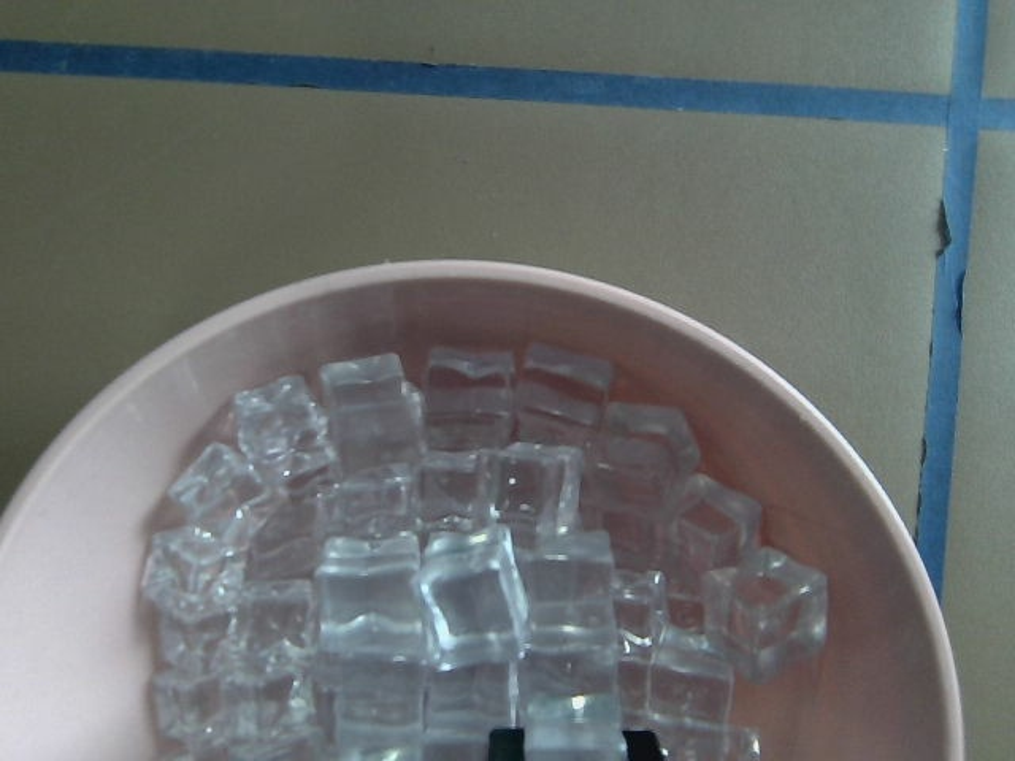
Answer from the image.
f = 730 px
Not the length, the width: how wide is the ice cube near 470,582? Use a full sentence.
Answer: To fit around the ice cube near 470,582, the fingers should spread 23 mm.
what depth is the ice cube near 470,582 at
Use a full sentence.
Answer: The z-distance from the camera to the ice cube near 470,582 is 176 mm.
